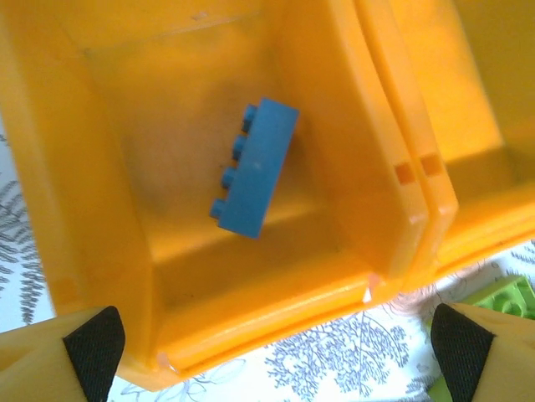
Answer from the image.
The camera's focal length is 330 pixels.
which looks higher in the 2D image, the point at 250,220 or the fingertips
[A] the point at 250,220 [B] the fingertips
A
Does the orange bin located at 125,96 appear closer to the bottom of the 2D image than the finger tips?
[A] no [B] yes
A
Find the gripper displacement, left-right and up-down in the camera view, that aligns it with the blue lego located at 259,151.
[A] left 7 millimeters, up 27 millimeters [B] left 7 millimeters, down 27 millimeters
A
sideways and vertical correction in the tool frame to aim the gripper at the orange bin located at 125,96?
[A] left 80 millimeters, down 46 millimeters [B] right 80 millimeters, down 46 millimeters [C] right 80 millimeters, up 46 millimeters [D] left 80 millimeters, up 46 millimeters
D
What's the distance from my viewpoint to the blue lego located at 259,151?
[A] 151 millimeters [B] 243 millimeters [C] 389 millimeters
A
